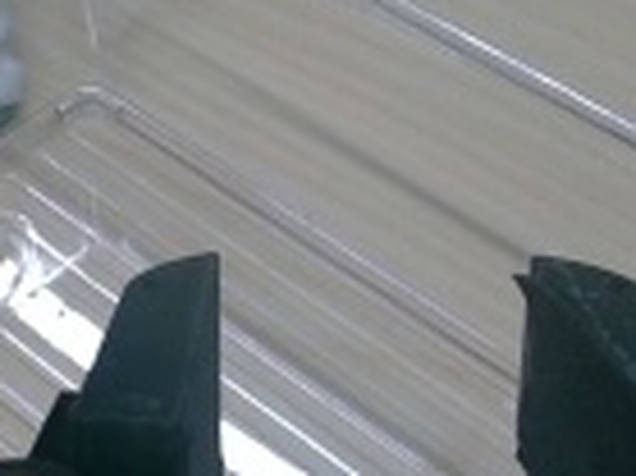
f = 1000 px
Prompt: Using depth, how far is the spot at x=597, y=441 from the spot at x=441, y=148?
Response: 197 mm

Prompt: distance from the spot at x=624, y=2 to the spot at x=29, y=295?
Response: 212 mm

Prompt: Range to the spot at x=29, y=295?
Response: 232 mm

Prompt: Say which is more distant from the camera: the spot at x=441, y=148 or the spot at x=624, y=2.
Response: the spot at x=624, y=2

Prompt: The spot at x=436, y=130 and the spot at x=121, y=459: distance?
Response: 219 mm

